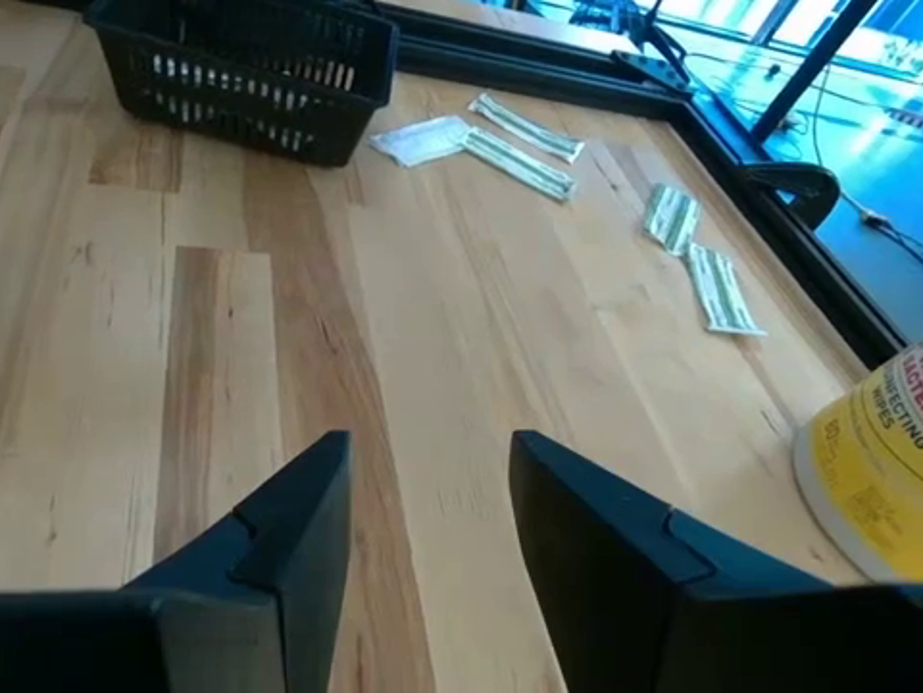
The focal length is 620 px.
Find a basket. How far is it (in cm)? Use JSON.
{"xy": [264, 74], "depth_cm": 31.9}
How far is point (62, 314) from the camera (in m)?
0.251
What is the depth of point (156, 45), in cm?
31.3
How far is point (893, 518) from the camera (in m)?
0.256
